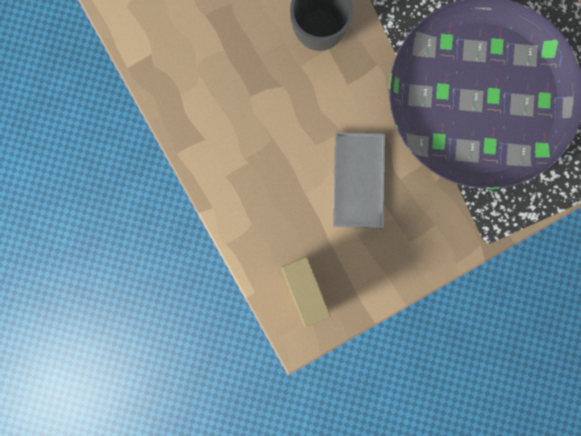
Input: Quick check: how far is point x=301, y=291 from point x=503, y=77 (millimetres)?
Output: 344
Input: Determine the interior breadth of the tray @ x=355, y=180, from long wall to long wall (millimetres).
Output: 52
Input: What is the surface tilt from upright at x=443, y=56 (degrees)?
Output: 90
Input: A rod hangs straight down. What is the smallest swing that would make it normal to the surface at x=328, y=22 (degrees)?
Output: 0
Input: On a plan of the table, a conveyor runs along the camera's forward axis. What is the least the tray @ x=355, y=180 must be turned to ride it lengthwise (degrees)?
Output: 4
